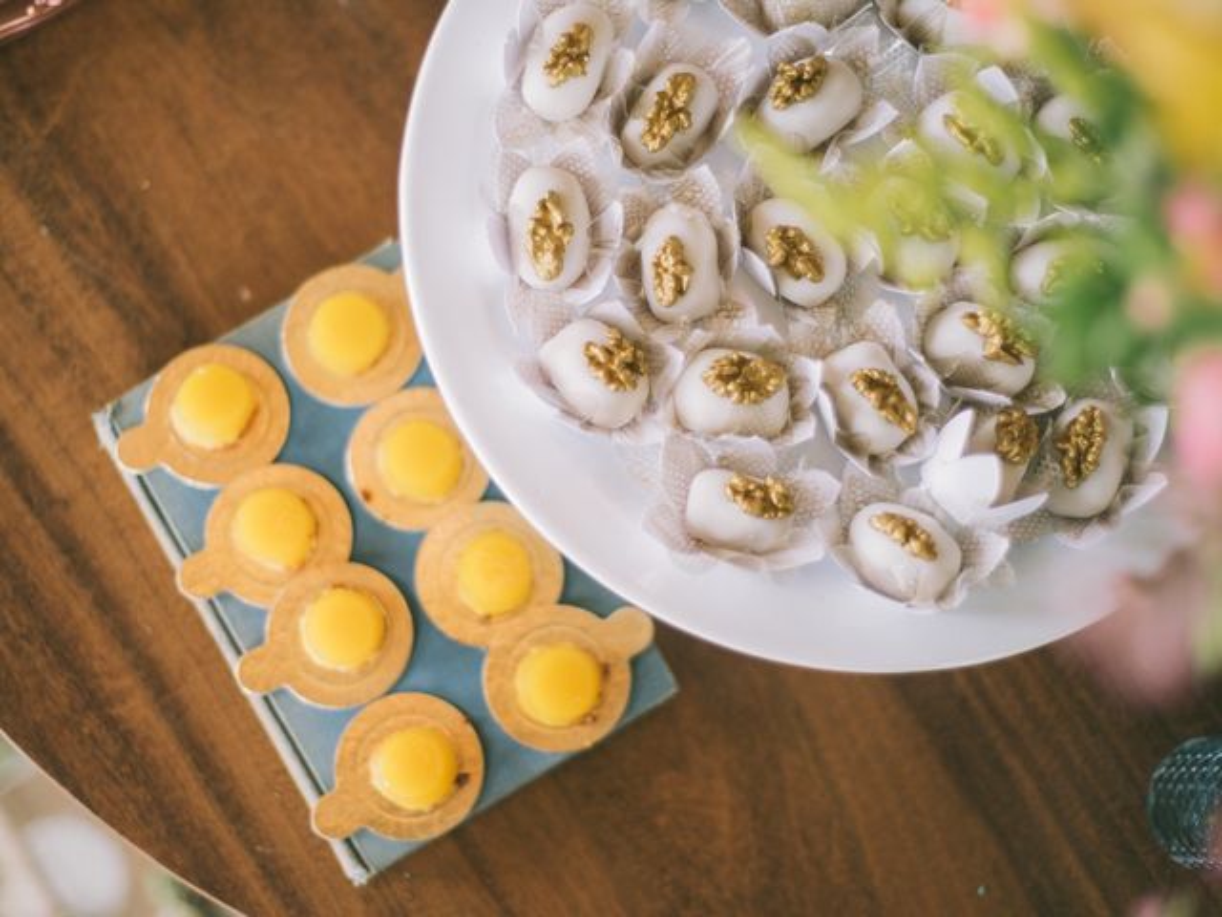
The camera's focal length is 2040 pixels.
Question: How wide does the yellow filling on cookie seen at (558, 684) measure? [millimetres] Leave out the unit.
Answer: 36

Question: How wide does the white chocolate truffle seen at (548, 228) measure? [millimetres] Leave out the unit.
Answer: 28

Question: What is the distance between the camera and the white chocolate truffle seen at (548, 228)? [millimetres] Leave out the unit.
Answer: 727

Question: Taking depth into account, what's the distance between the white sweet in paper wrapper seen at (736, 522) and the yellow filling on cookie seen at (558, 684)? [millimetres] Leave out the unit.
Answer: 148

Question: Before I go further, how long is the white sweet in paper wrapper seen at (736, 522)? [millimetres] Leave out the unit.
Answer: 65

